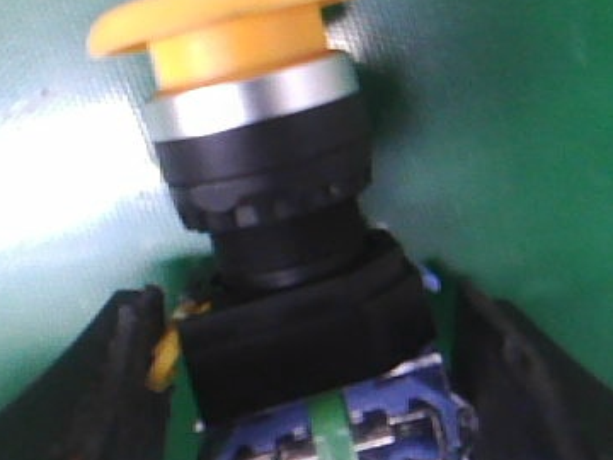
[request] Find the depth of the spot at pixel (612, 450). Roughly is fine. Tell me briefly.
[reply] Looks like 3 inches.
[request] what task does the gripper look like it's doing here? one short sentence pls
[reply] It seems to be picking up or handling a push-button switch lying on a green surface.
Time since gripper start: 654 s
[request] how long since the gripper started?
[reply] 654 s
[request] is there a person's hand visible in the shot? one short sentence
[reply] No, there's no hand visible in the shot.
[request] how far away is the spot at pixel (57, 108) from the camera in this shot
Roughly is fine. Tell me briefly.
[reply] 5 inches.
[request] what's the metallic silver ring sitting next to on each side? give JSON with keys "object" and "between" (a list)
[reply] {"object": "silver ring", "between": ["orange-yellow cap", "black cylindrical body"]}
